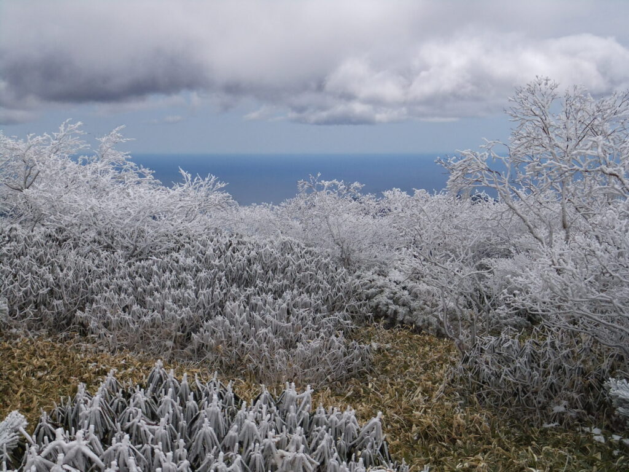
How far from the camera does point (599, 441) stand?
137 inches

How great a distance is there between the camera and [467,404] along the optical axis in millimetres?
4207

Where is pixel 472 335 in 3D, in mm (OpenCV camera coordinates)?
(1493, 936, 4895)

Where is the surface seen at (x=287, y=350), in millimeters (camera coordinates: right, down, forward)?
(-269, 1121, 5102)

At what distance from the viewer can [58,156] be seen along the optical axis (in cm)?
1015

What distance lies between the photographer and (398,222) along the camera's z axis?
20.6ft

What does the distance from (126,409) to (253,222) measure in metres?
8.03

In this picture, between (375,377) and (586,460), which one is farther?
(375,377)

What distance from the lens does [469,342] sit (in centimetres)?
539

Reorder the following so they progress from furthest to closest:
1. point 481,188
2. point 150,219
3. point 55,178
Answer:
1. point 55,178
2. point 150,219
3. point 481,188

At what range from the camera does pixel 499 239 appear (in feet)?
24.3

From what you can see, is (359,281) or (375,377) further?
(359,281)

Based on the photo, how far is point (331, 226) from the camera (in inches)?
340

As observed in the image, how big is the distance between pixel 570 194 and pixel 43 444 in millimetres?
4640

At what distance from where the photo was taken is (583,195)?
489 cm

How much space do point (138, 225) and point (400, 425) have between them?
493 cm

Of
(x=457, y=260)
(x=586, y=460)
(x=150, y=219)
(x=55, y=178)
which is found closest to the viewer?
(x=586, y=460)

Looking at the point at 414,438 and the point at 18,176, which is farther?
the point at 18,176

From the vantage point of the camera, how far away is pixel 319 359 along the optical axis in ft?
16.1

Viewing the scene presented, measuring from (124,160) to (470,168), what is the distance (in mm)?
8622

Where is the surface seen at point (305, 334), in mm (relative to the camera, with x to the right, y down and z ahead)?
(-89, 988, 5195)

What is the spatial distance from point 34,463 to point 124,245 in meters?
5.42

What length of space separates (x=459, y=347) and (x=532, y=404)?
95cm
